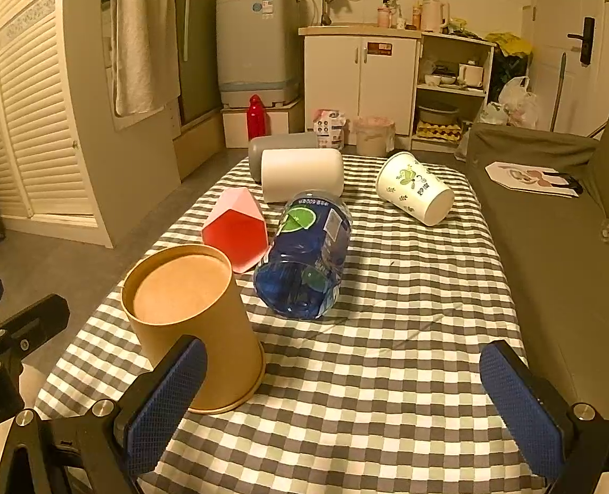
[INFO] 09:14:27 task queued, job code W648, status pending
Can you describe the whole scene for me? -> A table with a checked cloth stands in a room, with several cups and cup-like containers and a blue plastic bottle on it. Behind it are white cabinets and shelves holding kitchen items, and a sofa runs along the right side. Dark gripper fingers with blue pads reach in from the lower left and lower right.
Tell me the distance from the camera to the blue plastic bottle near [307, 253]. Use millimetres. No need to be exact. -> The blue plastic bottle near [307, 253] sits about 241 mm away.
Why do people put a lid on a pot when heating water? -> A lid keeps the heat in, so the water boils sooner.
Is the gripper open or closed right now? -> It's open.
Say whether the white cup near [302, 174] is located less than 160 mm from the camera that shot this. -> nope
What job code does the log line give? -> W648
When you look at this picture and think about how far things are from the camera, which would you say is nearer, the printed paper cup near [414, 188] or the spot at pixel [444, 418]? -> Closer: the spot at pixel [444, 418]
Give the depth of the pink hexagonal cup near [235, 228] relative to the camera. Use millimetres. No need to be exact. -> I'd estimate 301 mm.
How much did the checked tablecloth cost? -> I can't tell its price from a photo.
